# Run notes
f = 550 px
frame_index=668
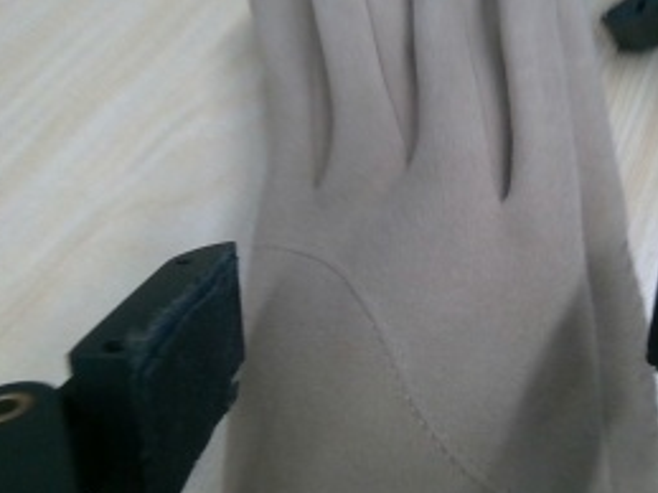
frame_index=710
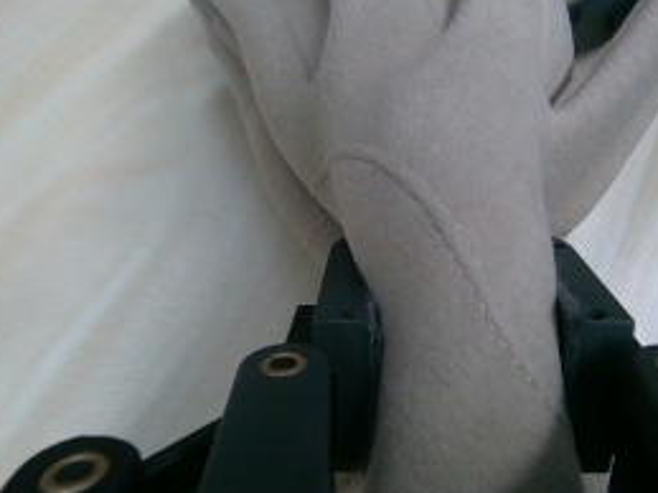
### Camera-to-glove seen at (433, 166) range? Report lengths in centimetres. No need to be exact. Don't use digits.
Eight centimetres

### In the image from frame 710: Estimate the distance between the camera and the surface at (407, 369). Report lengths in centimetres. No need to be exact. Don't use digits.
Eight centimetres

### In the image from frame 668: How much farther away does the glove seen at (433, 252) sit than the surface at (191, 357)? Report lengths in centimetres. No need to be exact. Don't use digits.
Six centimetres

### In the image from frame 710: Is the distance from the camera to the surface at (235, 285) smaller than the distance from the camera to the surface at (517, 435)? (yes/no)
No

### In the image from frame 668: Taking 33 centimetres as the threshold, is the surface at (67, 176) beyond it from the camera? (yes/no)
No

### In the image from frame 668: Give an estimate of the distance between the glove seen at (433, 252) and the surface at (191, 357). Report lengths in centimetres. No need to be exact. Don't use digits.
Seven centimetres

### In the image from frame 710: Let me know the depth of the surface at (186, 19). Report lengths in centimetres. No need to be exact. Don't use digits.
Nineteen centimetres

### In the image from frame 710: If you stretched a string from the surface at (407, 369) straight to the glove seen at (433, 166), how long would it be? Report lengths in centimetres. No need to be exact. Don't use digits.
Three centimetres

